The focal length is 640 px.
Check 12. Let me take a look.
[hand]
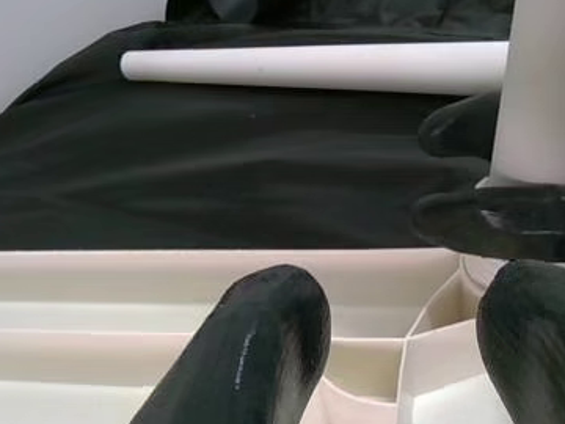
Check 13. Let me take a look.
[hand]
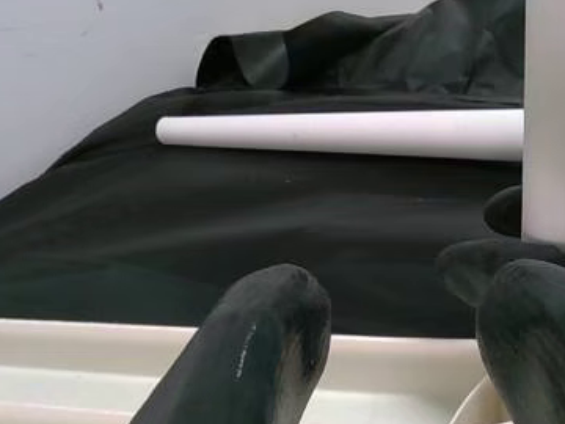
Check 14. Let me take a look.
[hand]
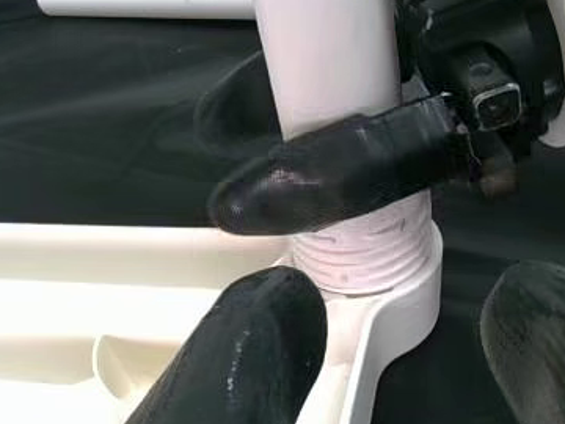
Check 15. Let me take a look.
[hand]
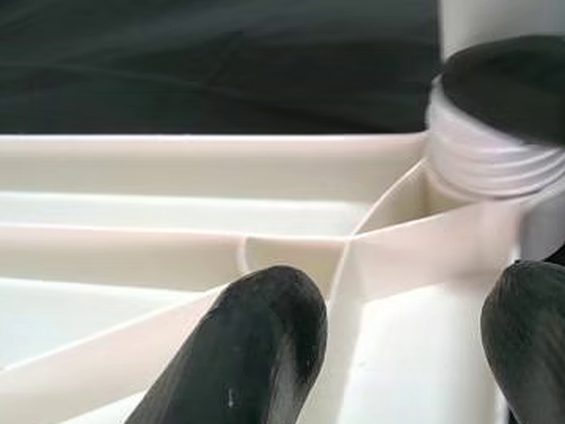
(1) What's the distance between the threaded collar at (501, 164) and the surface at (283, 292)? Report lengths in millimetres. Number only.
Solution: 120
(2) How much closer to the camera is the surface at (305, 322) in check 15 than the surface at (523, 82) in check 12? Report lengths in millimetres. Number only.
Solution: 122
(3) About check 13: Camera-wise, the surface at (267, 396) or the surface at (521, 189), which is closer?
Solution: surface at (267, 396)
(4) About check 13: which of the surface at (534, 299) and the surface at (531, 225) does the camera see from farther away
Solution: surface at (531, 225)
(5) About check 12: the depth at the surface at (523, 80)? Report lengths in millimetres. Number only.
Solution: 213
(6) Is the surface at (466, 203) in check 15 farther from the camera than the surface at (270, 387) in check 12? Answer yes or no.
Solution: yes
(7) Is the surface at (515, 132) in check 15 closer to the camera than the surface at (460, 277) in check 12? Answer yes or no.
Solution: yes
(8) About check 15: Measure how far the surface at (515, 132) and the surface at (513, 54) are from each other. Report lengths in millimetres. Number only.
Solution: 21
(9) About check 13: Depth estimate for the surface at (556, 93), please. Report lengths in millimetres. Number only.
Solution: 196
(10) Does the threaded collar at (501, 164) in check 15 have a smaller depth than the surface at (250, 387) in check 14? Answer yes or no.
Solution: no
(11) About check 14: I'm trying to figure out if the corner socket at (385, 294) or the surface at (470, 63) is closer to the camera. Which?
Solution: surface at (470, 63)
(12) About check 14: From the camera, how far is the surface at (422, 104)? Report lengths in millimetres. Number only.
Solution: 177
